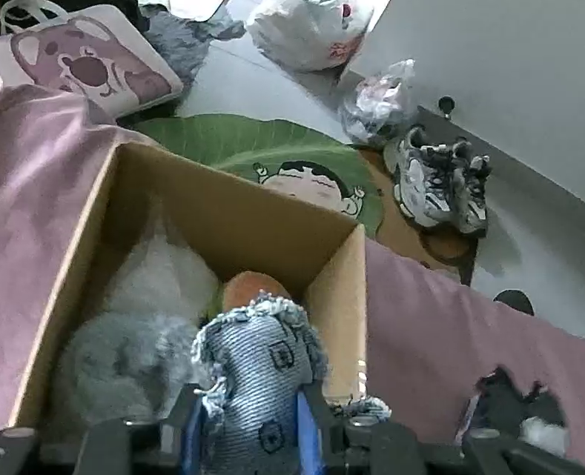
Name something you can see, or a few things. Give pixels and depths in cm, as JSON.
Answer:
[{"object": "white plush", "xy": [159, 276], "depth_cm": 29.5}, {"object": "green leaf mat", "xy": [259, 150], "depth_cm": 111.6}, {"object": "blue denim stuffed toy", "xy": [259, 387], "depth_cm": 14.2}, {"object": "open cardboard box", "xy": [81, 253], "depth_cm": 25.3}, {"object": "grey furry plush", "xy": [118, 364], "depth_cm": 23.9}, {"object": "pink cushion", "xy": [88, 61], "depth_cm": 93.8}]

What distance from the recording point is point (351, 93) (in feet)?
4.11

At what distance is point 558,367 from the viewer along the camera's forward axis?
0.44 metres

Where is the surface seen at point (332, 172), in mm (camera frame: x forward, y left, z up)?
(1155, -84, 137)

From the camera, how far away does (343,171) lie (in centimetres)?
116.7

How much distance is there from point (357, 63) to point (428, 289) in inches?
38.73

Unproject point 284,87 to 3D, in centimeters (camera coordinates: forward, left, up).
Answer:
(127.1, 1.6, 35.5)

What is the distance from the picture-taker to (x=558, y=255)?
4.378 ft

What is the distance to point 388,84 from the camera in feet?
3.80

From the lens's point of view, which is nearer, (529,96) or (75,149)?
(75,149)

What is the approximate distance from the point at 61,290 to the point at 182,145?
842 mm

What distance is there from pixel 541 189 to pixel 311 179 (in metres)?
0.71

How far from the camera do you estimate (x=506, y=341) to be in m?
0.43

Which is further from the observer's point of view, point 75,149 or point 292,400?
point 75,149

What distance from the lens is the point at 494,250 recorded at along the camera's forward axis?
4.033 feet

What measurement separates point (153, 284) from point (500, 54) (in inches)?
45.49

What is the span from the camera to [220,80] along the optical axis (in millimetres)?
1203

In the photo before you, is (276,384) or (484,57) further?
(484,57)
